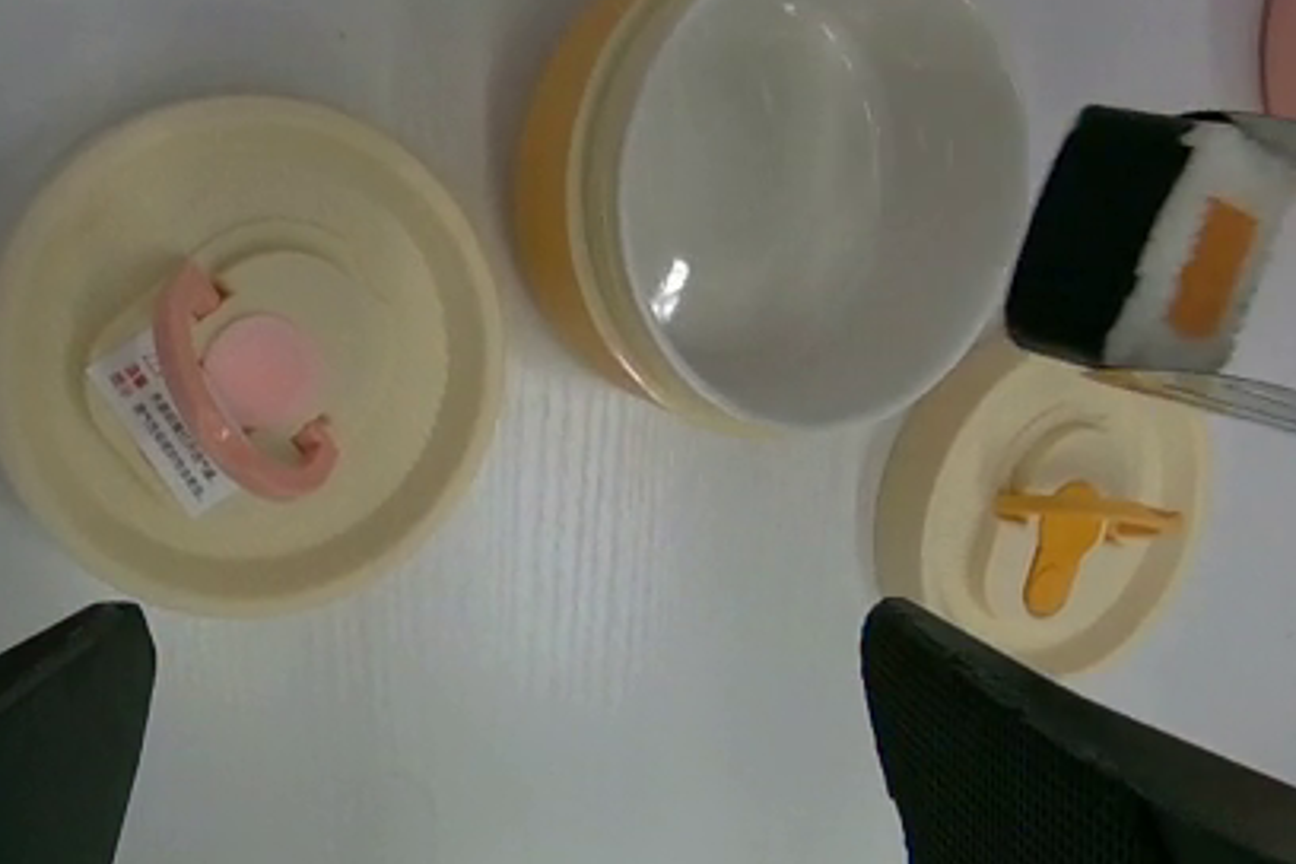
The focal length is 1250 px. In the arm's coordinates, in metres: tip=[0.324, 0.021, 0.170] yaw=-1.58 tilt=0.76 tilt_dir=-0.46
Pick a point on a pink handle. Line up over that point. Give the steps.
Pink handle: pixel (192, 297)
Going straight down, the gripper lands at: (280, 454)
Offset right in the picture ≈ -0.015 m
Offset up in the picture ≈ 0.034 m
Picture right, in the arm's axes = (cos(yaw), sin(yaw)) = (cos(-1.58), sin(-1.58)) = (-0.009, -1.000)
Picture up, in the arm's axes = (-sin(yaw), cos(yaw)) = (1.000, -0.009)
Move = offset right × picture right + offset up × picture up = -0.015 × (-0.009, -1.000) + 0.034 × (1.000, -0.009) = (0.034, 0.015) m
Target = tip + move = (0.324, 0.021) + (0.034, 0.015) = (0.358, 0.036) m
Distance to move = √(0.034² + 0.015²) = 0.037 m
Lined up before moving (within 0.02 m)? 0.037 ≥ 0.02, so no
